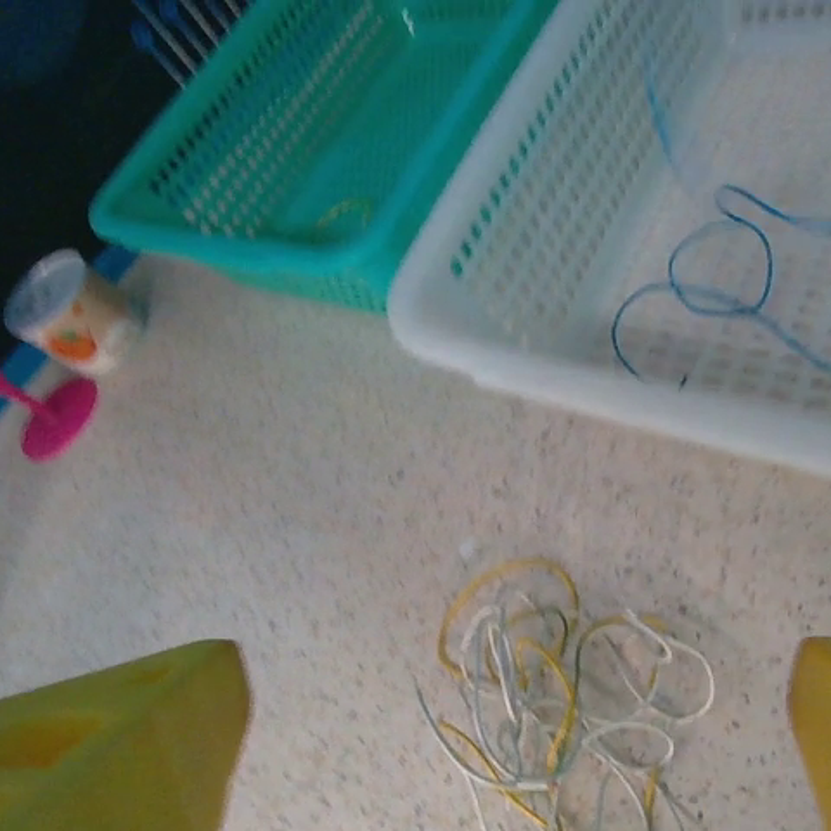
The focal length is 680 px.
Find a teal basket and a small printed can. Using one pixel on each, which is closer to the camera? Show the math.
Teal basket: pixel (291, 172), depth: about 53.5 cm
Small printed can: pixel (64, 310), depth: about 48.6 cm
Compare the depths: 48.6 < 53.5
Closer: small printed can
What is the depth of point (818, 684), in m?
0.087
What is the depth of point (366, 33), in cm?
56.3
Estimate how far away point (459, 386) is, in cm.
39.1
